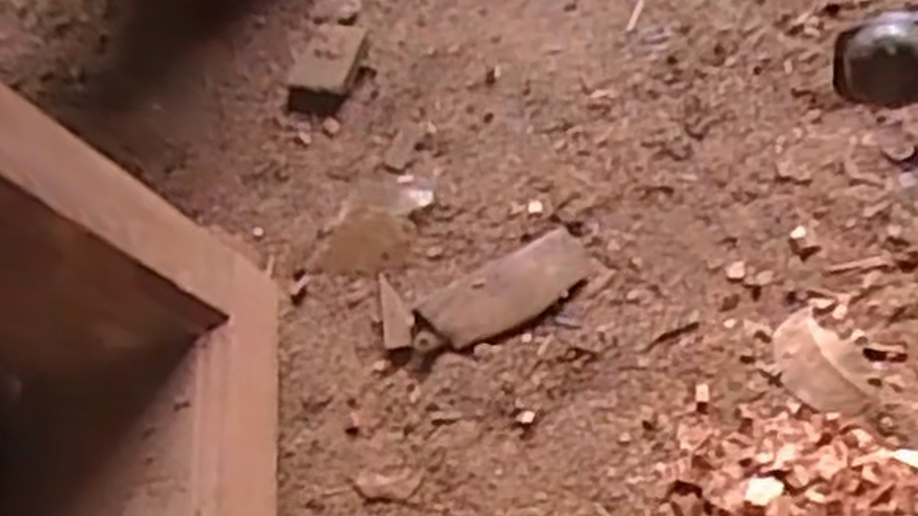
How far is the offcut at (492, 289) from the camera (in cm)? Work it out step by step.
Edges: (433, 332), (585, 250)
True size ≈ 9.4 cm
Apparent size = sqrt((585 - 433)^2 + (332 - 250)^2) = 173 px
Focal length ≈ 1060 px
Distance = focal length * true size / apparent size = 1060 * 9.4 / 173 = 57.6 cm
